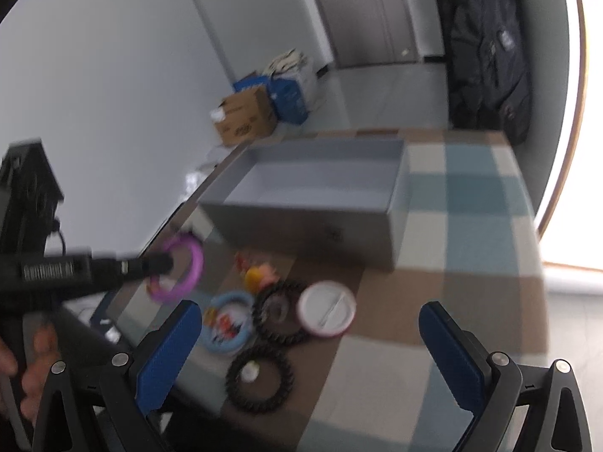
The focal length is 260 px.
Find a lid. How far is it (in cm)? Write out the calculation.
Pixel: (327, 306)
Opposite edges: (297, 308), (355, 308)
Apparent size = 355 − 297 = 58 px
Actual size ≈ 4.1 cm
Distance from the camera = focal length × actual size / apparent size = 260 × 4.1 / 58 = 18.4 cm
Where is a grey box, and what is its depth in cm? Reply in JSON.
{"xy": [325, 199], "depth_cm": 27.5}
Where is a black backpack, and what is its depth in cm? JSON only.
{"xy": [489, 76], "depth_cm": 31.5}
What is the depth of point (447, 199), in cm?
22.4
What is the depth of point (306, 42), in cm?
189.6
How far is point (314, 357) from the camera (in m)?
0.16
